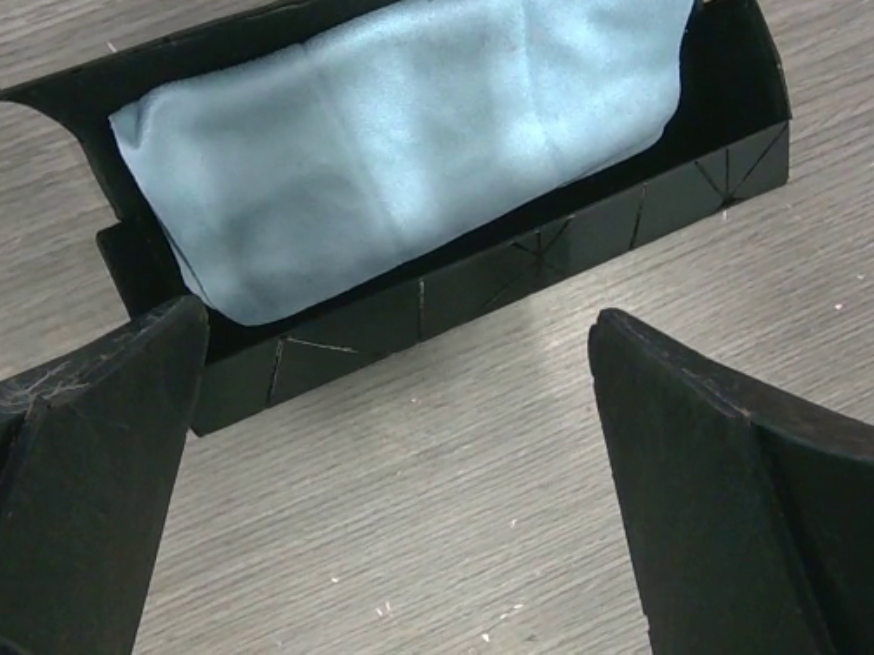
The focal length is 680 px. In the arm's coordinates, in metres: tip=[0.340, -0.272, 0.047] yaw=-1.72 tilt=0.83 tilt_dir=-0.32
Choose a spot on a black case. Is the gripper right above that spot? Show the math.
Black case: pixel (721, 155)
Going straight down, the gripper lands at: (393, 314)
Error right in the image: about 0.079 m
Error up in the image: about 0.038 m
Image right, in the arm's axes = (cos(yaw), sin(yaw)) = (cos(-1.72), sin(-1.72)) = (-0.149, -0.989)
Image up, in the arm's axes = (-sin(yaw), cos(yaw)) = (0.989, -0.149)
Move = error right * image right + error up * image up = 0.079 * (-0.149, -0.989) + 0.038 * (0.989, -0.149) = (0.026, -0.084) m
New position = tip + move = (0.340, -0.272) + (0.026, -0.084) = (0.366, -0.356) m
Distance to move = sqrt(0.026^2 + (-0.084)^2) = 0.088 m
Lined up (within 0.02 m)? 0.088 >= 0.02, so no
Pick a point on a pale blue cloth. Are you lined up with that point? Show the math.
Pale blue cloth: pixel (304, 169)
Going straight down, the gripper lands at: (393, 314)
Error right in the image: about -0.019 m
Error up in the image: about 0.034 m
Image right, in the arm's axes = (cos(yaw), sin(yaw)) = (cos(-1.72), sin(-1.72)) = (-0.149, -0.989)
Image up, in the arm's axes = (-sin(yaw), cos(yaw)) = (0.989, -0.149)
Move = error right * image right + error up * image up = -0.019 * (-0.149, -0.989) + 0.034 * (0.989, -0.149) = (0.036, 0.014) m
New position = tip + move = (0.340, -0.272) + (0.036, 0.014) = (0.376, -0.258) m
Distance to move = sqrt(0.036^2 + 0.014^2) = 0.039 m
Lined up (within 0.02 m)? 0.039 >= 0.02, so no
